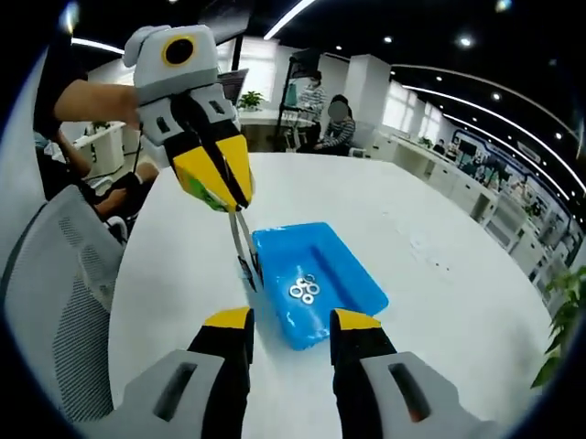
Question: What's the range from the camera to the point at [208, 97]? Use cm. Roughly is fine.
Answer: Depth: 13 centimeters.

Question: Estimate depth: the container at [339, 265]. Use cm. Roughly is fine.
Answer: 27 centimeters or so.

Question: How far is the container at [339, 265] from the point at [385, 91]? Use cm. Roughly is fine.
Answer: The distance is about 482 centimeters.

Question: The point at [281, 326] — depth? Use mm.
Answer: Somewhere near 205 millimeters.

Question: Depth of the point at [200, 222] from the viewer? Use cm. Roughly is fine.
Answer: 34 centimeters, roughly.

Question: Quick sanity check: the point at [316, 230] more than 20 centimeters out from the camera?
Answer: yes

